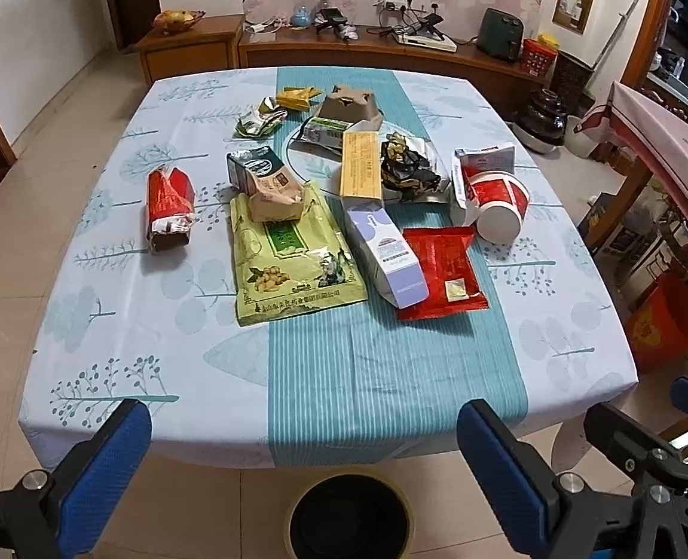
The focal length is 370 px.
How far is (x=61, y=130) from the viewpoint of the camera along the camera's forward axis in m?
1.608

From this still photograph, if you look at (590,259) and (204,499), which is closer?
(590,259)

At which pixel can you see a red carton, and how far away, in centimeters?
(168,206), 31.6 centimeters

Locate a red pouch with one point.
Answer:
[445,272]

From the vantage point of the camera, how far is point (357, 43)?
1.552 meters

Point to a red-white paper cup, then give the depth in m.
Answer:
(499, 206), 0.358 m

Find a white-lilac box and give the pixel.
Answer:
[388, 260]

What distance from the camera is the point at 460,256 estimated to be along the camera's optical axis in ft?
1.106

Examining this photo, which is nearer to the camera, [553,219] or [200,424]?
[200,424]

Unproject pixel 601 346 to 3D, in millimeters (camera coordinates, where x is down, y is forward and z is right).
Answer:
(68, 331, 288)

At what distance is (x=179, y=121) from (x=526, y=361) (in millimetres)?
558

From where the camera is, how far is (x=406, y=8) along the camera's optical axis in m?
1.673

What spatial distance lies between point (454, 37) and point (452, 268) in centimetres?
219.7

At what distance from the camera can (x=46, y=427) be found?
22.3 centimetres

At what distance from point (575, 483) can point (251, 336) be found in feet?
0.881

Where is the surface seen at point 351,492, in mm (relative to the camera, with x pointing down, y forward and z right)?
(473, 726, 27)

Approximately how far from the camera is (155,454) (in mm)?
252

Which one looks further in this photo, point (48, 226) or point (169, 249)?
point (48, 226)

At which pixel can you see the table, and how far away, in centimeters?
[182, 373], 27.1 centimeters

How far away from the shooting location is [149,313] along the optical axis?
0.298 meters

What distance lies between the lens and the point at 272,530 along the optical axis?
27.77 inches

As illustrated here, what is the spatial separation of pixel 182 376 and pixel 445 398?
216mm

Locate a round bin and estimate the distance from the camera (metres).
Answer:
(349, 529), 0.701 metres
